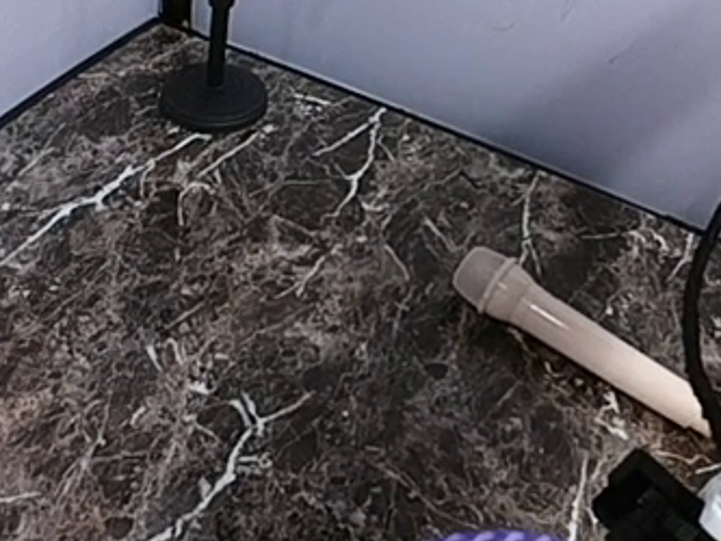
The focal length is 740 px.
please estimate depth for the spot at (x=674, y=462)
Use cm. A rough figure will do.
50 cm
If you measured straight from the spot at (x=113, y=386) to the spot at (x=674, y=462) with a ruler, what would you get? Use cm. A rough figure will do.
40 cm
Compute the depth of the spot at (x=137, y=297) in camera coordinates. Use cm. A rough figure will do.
54 cm
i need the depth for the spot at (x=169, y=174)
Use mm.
640 mm
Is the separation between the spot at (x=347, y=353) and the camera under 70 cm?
yes
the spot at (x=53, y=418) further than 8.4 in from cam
yes
